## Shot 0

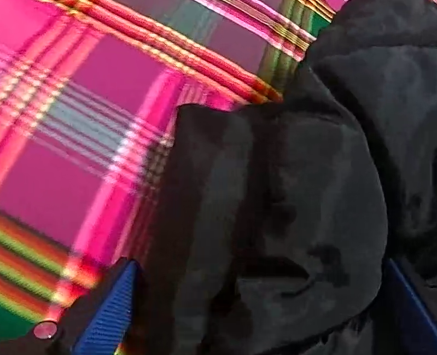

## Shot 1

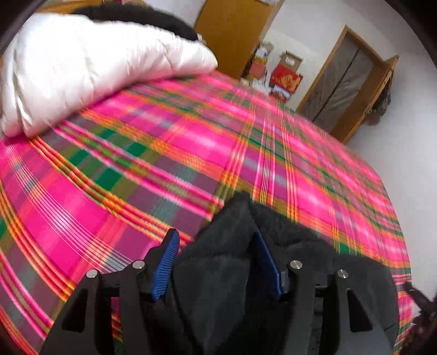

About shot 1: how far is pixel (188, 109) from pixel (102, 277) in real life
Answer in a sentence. That's roughly 16.7 in.
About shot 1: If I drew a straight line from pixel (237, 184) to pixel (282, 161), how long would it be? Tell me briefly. Straight line: 7.2 in.
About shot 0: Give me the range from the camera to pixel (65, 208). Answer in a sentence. I'd say 4.6 in.
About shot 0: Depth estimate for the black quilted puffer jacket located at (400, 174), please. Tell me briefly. Somewhere near 4.2 in.
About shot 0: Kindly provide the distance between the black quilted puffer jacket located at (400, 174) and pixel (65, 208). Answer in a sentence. They're about 4.8 in apart.
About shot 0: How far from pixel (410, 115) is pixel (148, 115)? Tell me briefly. roughly 4.3 in
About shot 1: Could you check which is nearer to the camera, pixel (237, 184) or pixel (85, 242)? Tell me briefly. Should be pixel (85, 242).
